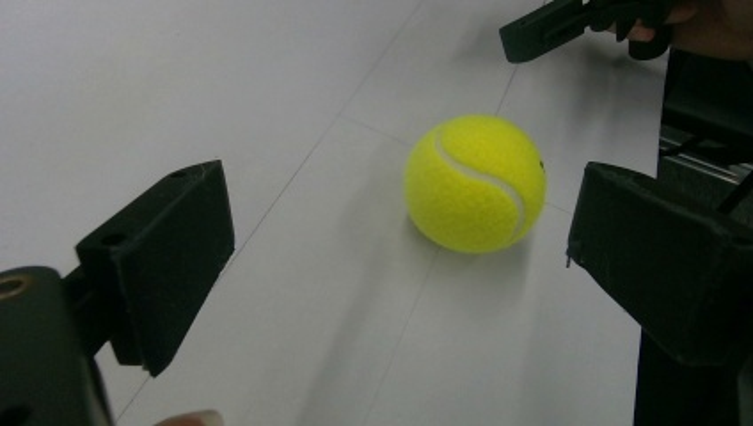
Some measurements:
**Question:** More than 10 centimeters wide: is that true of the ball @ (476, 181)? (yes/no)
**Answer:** no

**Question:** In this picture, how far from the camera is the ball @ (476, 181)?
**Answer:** approximately 15.8 centimeters

